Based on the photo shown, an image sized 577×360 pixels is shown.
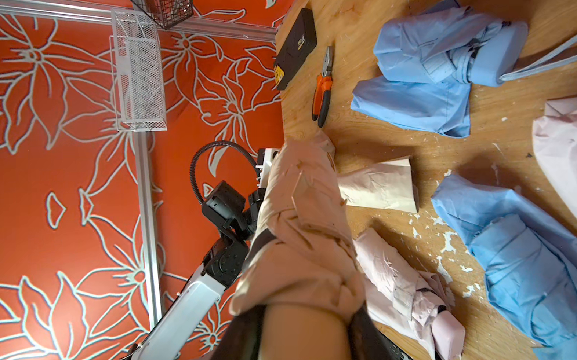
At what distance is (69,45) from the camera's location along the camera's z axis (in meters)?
0.67

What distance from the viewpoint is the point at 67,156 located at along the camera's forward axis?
0.67 metres

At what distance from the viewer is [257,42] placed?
2.750 feet

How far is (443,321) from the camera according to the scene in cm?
28.8

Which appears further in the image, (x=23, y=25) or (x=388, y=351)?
(x=23, y=25)

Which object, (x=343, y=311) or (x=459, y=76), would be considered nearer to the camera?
(x=343, y=311)

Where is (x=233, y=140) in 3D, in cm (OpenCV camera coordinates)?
(-18.0, -12.6, 81.8)

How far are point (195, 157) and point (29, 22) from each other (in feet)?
1.86

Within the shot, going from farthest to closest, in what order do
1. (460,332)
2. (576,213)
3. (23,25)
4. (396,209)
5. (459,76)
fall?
(23,25), (396,209), (460,332), (459,76), (576,213)

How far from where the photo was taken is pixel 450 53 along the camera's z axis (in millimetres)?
234

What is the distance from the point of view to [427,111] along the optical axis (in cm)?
28.8

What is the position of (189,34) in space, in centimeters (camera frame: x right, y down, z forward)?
(-30.9, -42.9, 76.5)

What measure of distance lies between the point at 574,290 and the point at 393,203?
18.4 cm

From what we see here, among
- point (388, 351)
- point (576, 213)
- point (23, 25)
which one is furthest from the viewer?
point (23, 25)

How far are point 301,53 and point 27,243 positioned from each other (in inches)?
31.55

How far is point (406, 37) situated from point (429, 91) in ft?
0.23

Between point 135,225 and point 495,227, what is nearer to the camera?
point 495,227

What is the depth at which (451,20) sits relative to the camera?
0.23 metres

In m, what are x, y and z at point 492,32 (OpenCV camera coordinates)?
(0.186, -0.125, 0.205)

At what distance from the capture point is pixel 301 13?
55.7 centimetres

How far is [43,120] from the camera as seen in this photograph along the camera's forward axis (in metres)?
0.65

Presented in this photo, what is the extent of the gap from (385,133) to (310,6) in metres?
0.38

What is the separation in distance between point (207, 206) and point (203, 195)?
0.31 metres
